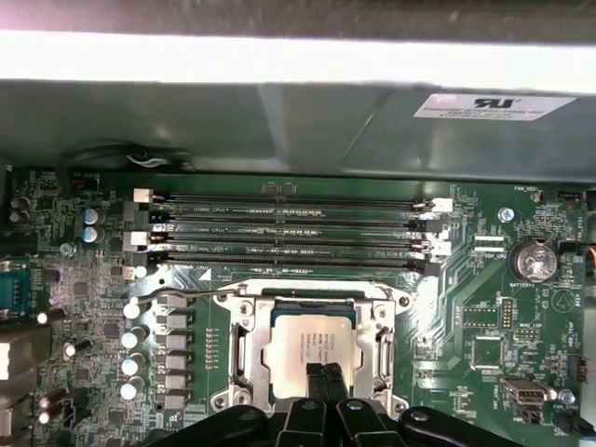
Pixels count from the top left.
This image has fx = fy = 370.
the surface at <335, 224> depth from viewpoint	18.9 centimetres.
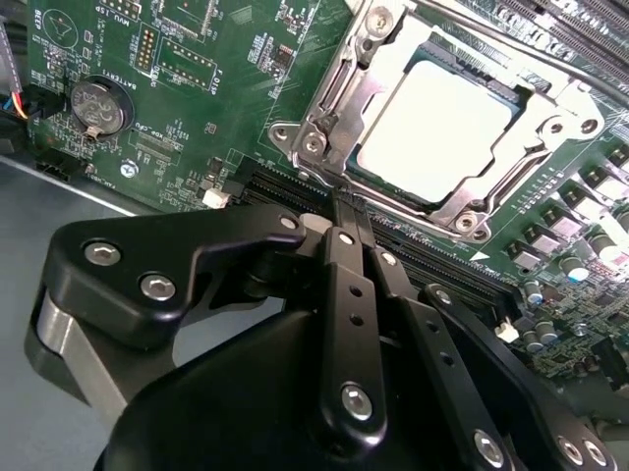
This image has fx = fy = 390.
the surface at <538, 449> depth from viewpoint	7.9 centimetres.
